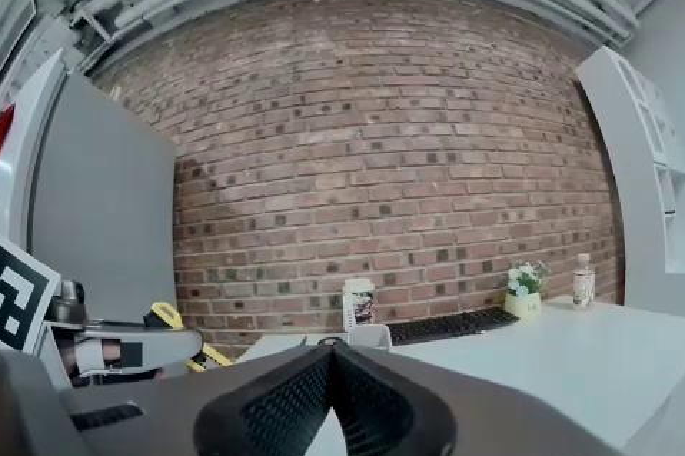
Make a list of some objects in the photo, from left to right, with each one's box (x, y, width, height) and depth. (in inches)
- white plastic container: [342, 277, 33, 55], 21.9 in
- white plastic container: [346, 324, 47, 28], 18.7 in
- black keyboard: [388, 307, 130, 39], 21.7 in
- potted plant: [505, 262, 44, 58], 20.0 in

